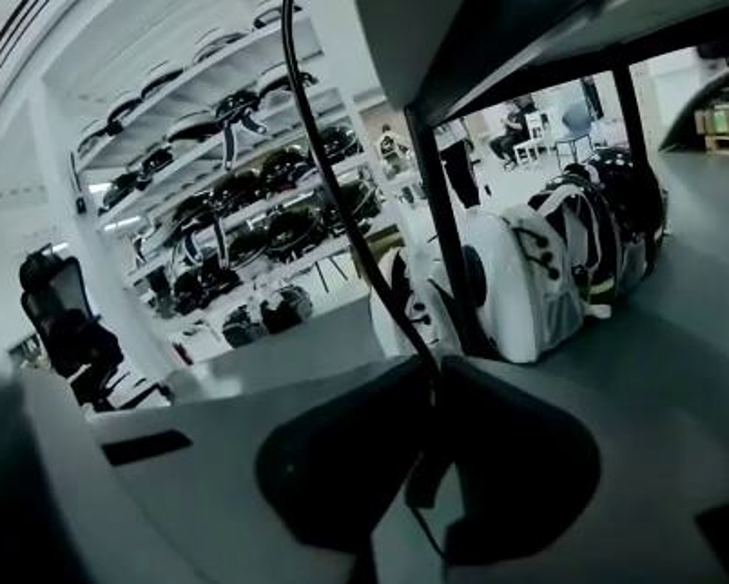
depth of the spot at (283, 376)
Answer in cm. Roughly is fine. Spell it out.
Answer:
one hundred thirty-four centimetres
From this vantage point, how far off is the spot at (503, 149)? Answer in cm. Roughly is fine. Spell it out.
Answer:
three hundred seventy-three centimetres
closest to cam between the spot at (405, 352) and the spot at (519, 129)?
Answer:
the spot at (405, 352)
